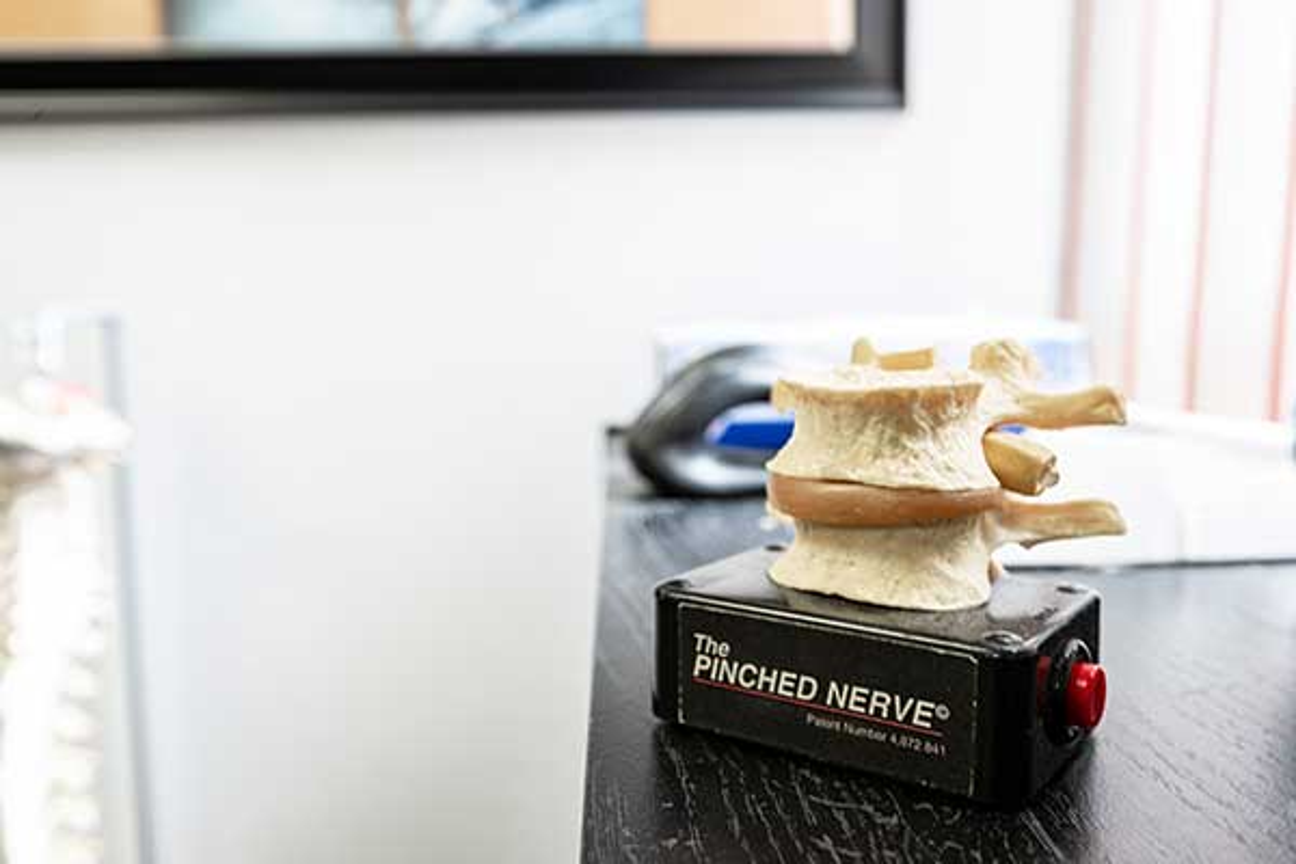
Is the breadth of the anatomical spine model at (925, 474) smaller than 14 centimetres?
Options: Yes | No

Yes

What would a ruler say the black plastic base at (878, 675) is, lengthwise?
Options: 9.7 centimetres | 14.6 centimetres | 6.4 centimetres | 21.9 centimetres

9.7 centimetres

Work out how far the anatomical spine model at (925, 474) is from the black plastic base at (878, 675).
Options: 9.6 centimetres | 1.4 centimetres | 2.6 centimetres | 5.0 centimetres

5.0 centimetres

